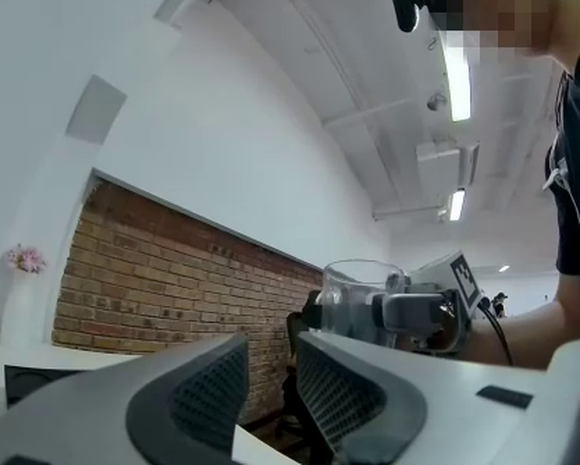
Tell me how far into the scene the point at 306,222 sits, measured from the camera.
[a] 116 cm
[b] 172 cm
[b] 172 cm
Depth to the point at 223,323, please.
[a] 215 cm
[b] 59 cm
[c] 410 cm
[d] 113 cm
[d] 113 cm
What is the Euclidean distance between the point at 185,195 and the point at 203,192?
[a] 20 cm
[b] 41 cm
[c] 10 cm
[d] 5 cm
[c] 10 cm
Is the point at 455,266 farther from the camera than the point at 107,344, or is it the other way around?
[a] the point at 107,344
[b] the point at 455,266
[a] the point at 107,344
